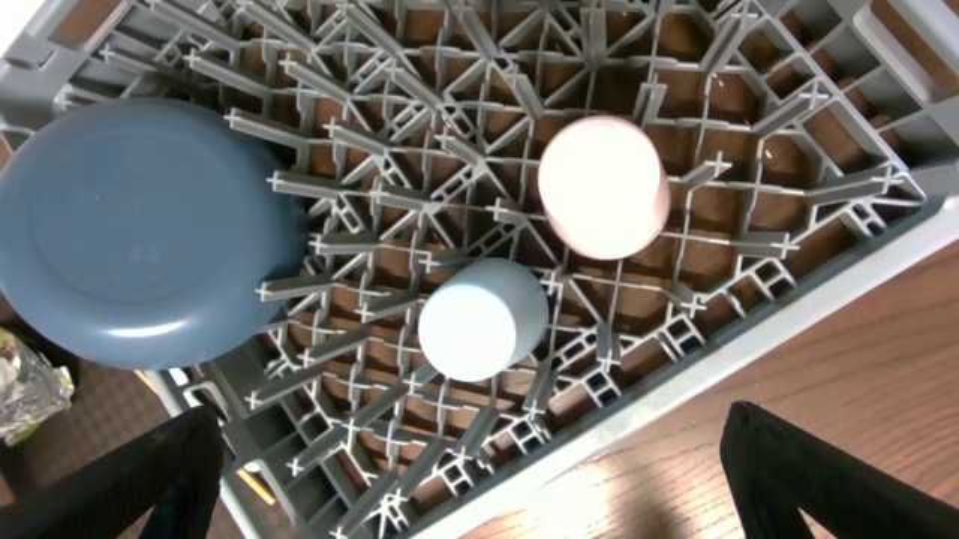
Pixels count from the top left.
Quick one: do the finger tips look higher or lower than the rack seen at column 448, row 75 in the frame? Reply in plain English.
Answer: In the frame, the finger tips appear lower than the rack seen at column 448, row 75.
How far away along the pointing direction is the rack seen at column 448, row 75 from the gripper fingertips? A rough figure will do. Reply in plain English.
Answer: Projected onto the approach axis, the distance from the fingertips to the rack seen at column 448, row 75 comes to 32 cm.
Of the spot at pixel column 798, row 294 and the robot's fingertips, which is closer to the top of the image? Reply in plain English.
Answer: The spot at pixel column 798, row 294 is closer to the top edge than the robot's fingertips.
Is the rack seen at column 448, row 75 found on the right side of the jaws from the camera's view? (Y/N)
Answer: N
